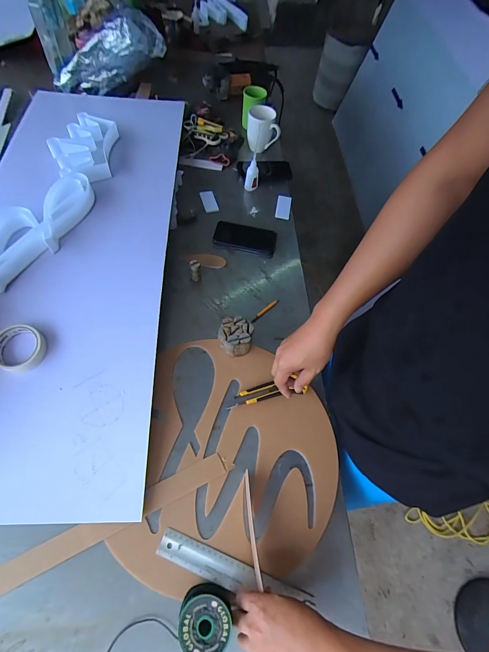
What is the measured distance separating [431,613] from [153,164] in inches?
67.61

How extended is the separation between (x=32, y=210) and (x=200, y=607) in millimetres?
831

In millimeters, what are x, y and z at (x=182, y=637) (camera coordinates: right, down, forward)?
(-81, 409, 385)

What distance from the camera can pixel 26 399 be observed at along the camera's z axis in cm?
54.7

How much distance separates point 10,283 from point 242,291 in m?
0.493

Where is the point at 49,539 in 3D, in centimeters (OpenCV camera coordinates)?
(-30.8, 33.8, 46.6)

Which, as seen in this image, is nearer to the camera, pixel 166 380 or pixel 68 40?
pixel 166 380

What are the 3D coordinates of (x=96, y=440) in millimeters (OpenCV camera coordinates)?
(-262, 202, 530)

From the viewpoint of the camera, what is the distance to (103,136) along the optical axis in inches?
35.43

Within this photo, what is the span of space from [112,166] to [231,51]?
0.820m

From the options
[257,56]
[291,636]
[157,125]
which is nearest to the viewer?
[291,636]

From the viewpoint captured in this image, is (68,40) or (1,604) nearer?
(1,604)

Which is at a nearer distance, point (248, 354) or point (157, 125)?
point (248, 354)

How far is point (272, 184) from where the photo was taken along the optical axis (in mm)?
993

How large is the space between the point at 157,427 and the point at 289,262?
50.6cm

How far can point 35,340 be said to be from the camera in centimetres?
56.7

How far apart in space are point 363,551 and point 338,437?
0.840 metres

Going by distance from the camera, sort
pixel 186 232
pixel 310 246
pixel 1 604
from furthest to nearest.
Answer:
1. pixel 310 246
2. pixel 186 232
3. pixel 1 604

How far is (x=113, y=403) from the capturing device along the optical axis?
1.813 feet

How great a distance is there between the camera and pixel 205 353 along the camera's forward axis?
0.667 metres

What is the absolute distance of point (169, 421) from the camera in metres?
0.586

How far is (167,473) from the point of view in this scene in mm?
538

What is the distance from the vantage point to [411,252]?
1.372ft
